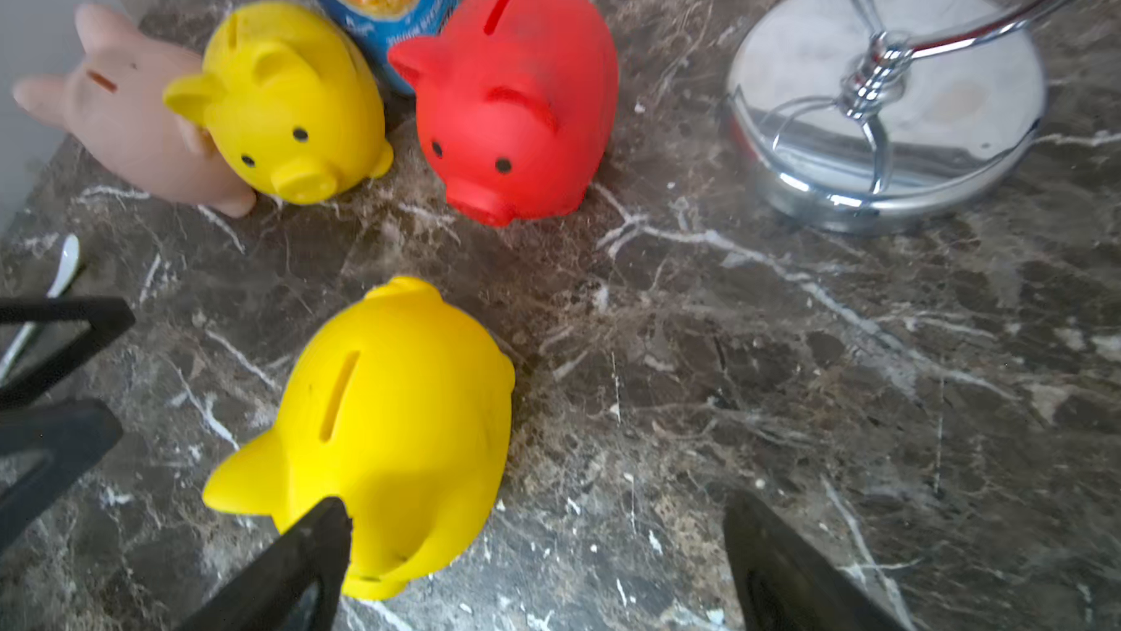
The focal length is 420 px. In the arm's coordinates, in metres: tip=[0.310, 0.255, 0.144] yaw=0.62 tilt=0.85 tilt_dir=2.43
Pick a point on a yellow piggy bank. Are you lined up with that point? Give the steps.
Yellow piggy bank: at (284, 98)
Going straight down, the gripper lands at: (602, 480)
Error right in the picture: about -0.154 m
Error up in the picture: about 0.179 m
Picture right, in the arm's axes = (cos(yaw), sin(yaw)) = (cos(0.62), sin(0.62)) = (0.814, 0.581)
Picture up, in the arm's axes = (-sin(yaw), cos(yaw)) = (-0.581, 0.814)
Move = error right * picture right + error up * picture up = -0.154 * (0.814, 0.581) + 0.179 * (-0.581, 0.814) = (-0.229, 0.056) m
New position = tip + move = (0.310, 0.255) + (-0.229, 0.056) = (0.081, 0.311) m
Distance to move = sqrt((-0.229)^2 + 0.056^2) = 0.236 m
Lined up (within 0.02 m)? 0.236 >= 0.02, so no
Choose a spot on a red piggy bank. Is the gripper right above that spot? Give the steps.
Red piggy bank: at (514, 80)
Going straight down, the gripper lands at: (602, 480)
Error right in the picture: about -0.015 m
Error up in the picture: about 0.139 m
Picture right, in the arm's axes = (cos(yaw), sin(yaw)) = (cos(0.62), sin(0.62)) = (0.814, 0.581)
Picture up, in the arm's axes = (-sin(yaw), cos(yaw)) = (-0.581, 0.814)
Move = error right * picture right + error up * picture up = -0.015 * (0.814, 0.581) + 0.139 * (-0.581, 0.814) = (-0.093, 0.104) m
New position = tip + move = (0.310, 0.255) + (-0.093, 0.104) = (0.217, 0.359) m
Distance to move = sqrt((-0.093)^2 + 0.104^2) = 0.140 m
Lined up (within 0.02 m)? 0.140 >= 0.02, so no
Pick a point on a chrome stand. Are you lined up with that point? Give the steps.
Chrome stand: at (881, 135)
Going straight down, the gripper lands at: (602, 480)
Error right in the picture: about 0.150 m
Error up in the picture: about 0.155 m
Picture right, in the arm's axes = (cos(yaw), sin(yaw)) = (cos(0.62), sin(0.62)) = (0.814, 0.581)
Picture up, in the arm's axes = (-sin(yaw), cos(yaw)) = (-0.581, 0.814)
Move = error right * picture right + error up * picture up = 0.150 * (0.814, 0.581) + 0.155 * (-0.581, 0.814) = (0.032, 0.213) m
New position = tip + move = (0.310, 0.255) + (0.032, 0.213) = (0.342, 0.468) m
Distance to move = sqrt(0.032^2 + 0.213^2) = 0.215 m
Lined up (within 0.02 m)? 0.215 >= 0.02, so no
